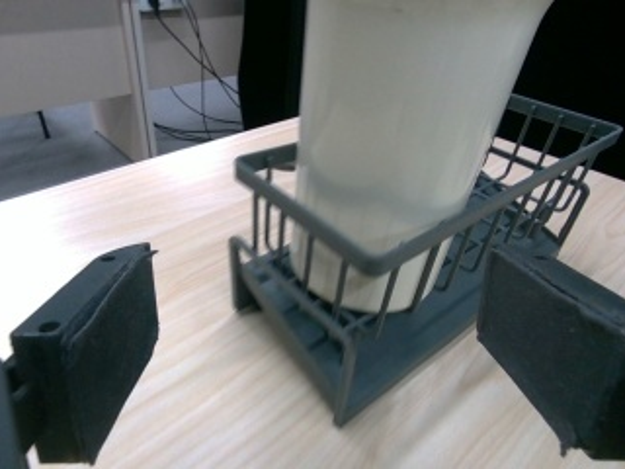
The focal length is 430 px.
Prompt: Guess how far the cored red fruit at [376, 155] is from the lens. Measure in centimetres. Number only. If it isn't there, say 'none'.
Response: none

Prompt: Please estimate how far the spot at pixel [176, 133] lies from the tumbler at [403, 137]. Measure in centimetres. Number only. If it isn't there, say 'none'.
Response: 190

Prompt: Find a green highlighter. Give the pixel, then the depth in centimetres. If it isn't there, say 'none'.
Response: none

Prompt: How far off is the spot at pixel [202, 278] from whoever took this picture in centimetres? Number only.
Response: 28

